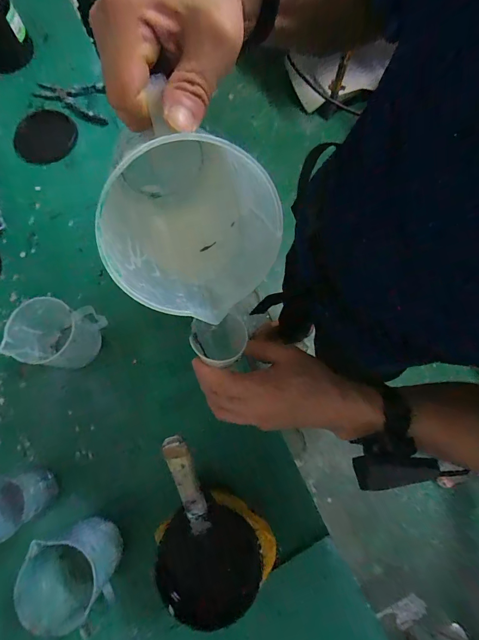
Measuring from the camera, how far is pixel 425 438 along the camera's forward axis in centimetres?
31.9

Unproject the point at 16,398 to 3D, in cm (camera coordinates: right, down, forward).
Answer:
(-36.9, 12.9, 53.6)

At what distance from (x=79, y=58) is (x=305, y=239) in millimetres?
820

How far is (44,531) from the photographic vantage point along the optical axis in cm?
48.7

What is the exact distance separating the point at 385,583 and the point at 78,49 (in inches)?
69.03

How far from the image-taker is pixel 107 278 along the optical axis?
592 mm

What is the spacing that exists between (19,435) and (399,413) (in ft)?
1.828

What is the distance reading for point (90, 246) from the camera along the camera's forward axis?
616mm

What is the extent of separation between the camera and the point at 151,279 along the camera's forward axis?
0.282 meters

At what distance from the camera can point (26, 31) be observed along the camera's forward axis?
0.721m

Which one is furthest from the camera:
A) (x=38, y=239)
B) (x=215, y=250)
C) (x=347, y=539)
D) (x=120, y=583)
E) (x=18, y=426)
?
(x=347, y=539)

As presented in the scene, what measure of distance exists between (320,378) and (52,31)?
3.269ft

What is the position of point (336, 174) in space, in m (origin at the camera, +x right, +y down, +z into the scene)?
(0.110, -0.164, 0.366)

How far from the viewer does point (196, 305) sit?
278mm

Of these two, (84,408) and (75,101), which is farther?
(75,101)

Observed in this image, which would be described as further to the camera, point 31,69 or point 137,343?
point 31,69

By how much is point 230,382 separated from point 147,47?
242mm

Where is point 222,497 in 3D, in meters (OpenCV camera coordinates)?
(-0.023, 0.241, 0.440)

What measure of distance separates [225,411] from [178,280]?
0.135 m

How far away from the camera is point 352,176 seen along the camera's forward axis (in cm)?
36.7

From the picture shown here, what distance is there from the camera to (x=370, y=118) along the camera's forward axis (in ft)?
1.094

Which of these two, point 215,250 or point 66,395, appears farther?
point 66,395

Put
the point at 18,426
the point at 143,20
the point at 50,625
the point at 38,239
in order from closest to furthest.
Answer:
the point at 143,20 → the point at 50,625 → the point at 18,426 → the point at 38,239
